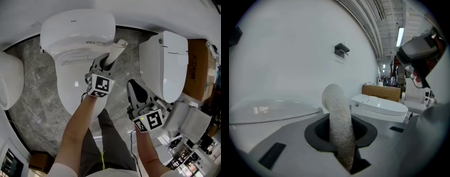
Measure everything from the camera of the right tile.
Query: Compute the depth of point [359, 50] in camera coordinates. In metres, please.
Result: 1.045 m
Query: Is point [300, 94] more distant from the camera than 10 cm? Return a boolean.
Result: True
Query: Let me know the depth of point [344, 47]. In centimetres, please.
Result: 55.0 cm
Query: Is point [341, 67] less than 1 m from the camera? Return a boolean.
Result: True
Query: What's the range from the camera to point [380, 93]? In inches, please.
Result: 35.9 in
